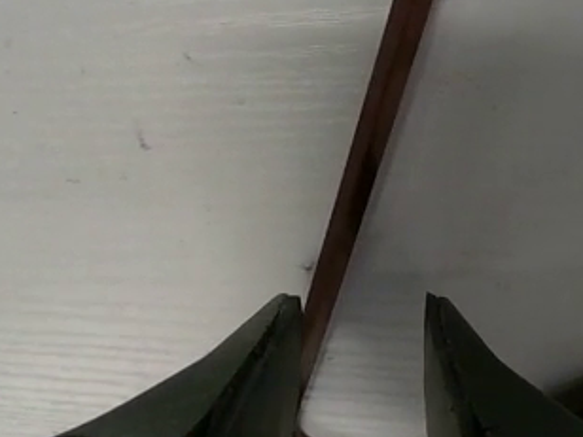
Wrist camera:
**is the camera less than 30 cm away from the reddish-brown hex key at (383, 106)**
yes

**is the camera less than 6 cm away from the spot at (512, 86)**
no

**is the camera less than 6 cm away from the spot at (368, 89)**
no

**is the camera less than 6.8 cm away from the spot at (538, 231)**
no

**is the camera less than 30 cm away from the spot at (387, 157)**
yes

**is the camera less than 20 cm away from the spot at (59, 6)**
yes

